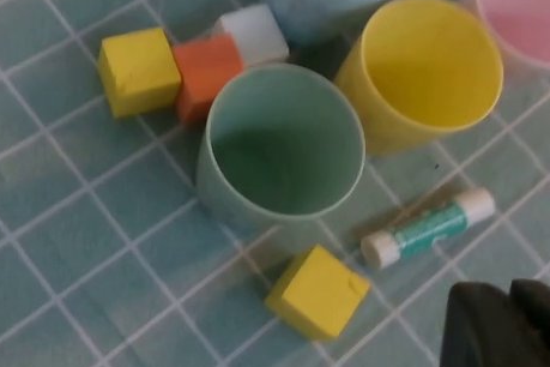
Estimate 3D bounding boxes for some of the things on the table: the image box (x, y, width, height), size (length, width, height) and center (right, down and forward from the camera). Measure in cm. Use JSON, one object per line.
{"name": "yellow cube", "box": [265, 246, 104, 93], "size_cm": [3.9, 3.7, 3.6], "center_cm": [1.8, 5.9, 38.8]}
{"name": "yellow cube", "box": [98, 28, 83, 90], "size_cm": [3.7, 3.6, 3.8], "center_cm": [-7.7, -5.7, 39.5]}
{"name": "green cup", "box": [197, 64, 167, 165], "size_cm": [7.0, 6.9, 8.7], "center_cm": [-0.5, -0.8, 37.5]}

